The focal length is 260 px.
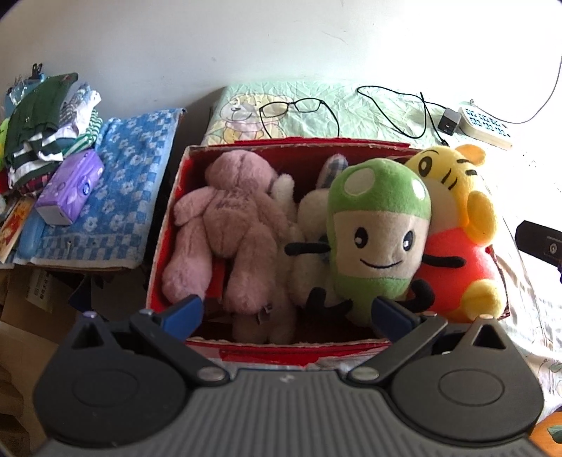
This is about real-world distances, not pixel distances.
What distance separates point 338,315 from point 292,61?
0.587 metres

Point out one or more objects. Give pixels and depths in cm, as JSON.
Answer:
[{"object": "pink plush bear", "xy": [228, 225], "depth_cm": 20.1}, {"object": "purple tissue pack", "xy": [70, 188], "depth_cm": 34.6}, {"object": "red box", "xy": [281, 350], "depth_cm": 15.2}]

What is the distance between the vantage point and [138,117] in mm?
530

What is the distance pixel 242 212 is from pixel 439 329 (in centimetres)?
16.8

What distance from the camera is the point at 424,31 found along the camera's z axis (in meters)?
0.421

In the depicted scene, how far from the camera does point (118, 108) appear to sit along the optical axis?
583 millimetres

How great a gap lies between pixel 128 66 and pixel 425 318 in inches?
30.35

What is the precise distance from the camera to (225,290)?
215mm

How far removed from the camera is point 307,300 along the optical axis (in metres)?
0.180

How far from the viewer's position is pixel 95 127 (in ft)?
1.564

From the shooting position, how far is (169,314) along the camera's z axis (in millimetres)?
99

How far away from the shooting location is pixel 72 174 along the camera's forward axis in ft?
1.162

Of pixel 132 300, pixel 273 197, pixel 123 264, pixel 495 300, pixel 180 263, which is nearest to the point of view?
pixel 495 300

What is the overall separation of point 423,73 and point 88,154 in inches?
31.93

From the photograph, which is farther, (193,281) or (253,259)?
(253,259)

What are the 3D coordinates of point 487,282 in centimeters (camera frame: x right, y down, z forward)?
(13.5, 3.3, 13.9)

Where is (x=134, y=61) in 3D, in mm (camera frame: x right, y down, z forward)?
(-397, -441, 470)

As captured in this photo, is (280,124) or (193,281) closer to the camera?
(193,281)
